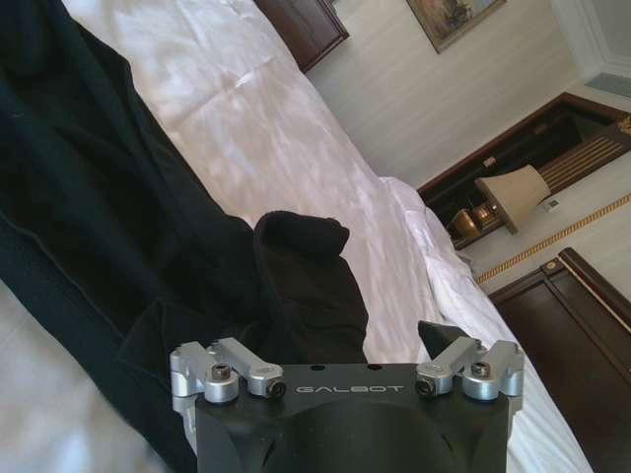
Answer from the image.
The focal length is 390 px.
The T-shirt near column 119, row 227 — depth (metres)?
0.21

Which one's further back, point column 534, row 109 or point column 569, row 165?
point column 534, row 109

For point column 97, row 127 and point column 598, row 434, which is farther from the camera?
point column 598, row 434

Please identify which of point column 568, row 400 and point column 87, row 453 is nearest the camera.
point column 87, row 453

